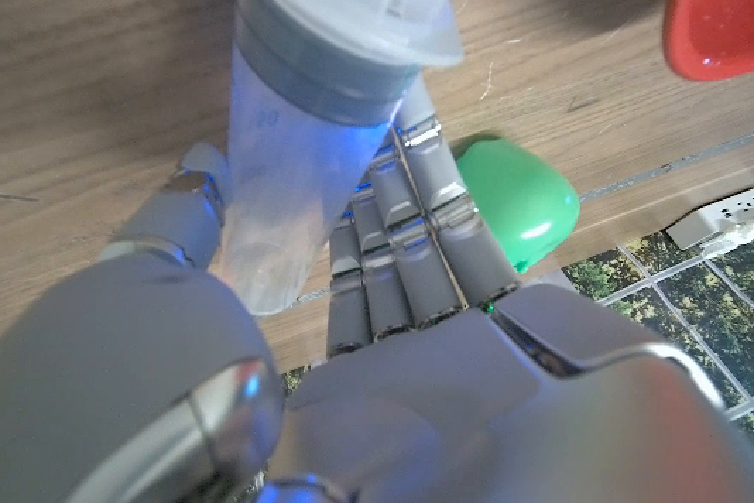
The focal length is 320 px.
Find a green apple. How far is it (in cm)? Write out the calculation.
Position in the image: (520, 204)
Opposite edges: (488, 139), (555, 247)
Size in the image = √((555 − 488)² + (247 − 139)²) = 127 px
Real size ≈ 6.6 cm
Distance = focal length × real size / size in the image = 320 × 6.6 / 127 = 16.6 cm
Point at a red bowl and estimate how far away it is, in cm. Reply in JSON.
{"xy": [749, 28], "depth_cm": 11.6}
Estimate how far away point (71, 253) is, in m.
0.14
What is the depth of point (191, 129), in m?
0.12
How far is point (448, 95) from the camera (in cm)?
14.8
